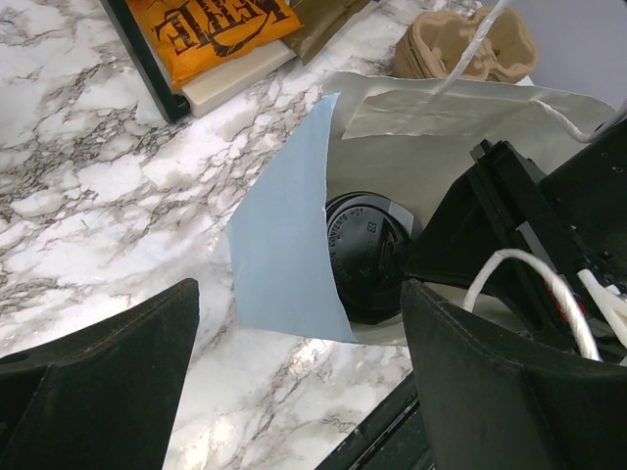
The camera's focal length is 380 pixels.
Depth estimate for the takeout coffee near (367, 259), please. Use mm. approx. 252 mm
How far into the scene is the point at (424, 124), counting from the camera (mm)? approx. 233 mm
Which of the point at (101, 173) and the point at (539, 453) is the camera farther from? the point at (101, 173)
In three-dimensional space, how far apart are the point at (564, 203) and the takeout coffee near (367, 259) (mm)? approx. 120 mm
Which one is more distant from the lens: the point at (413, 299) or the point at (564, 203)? the point at (564, 203)
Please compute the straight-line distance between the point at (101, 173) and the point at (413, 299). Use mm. approx. 357 mm
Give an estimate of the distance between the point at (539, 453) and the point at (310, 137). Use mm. approx. 146 mm
